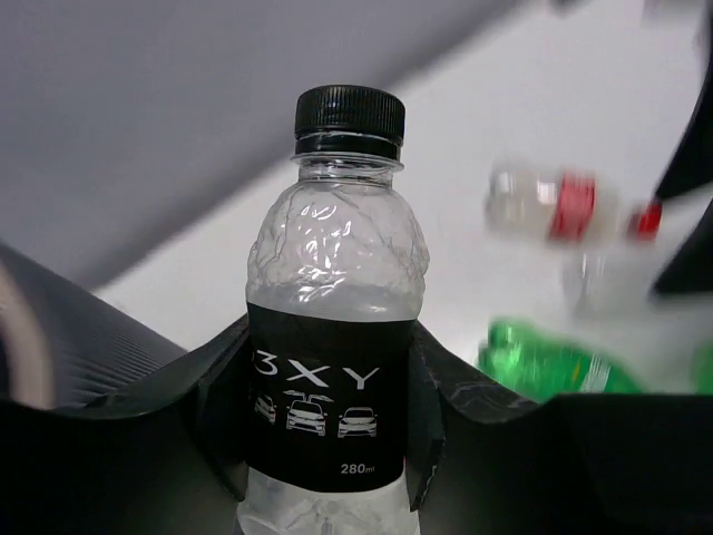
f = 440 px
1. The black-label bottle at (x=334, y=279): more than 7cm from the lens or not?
yes
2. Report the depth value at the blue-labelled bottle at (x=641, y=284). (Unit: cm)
no blue-labelled bottle in view
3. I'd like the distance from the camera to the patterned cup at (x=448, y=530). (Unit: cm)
not in view
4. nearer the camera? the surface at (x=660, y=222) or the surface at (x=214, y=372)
surface at (x=214, y=372)
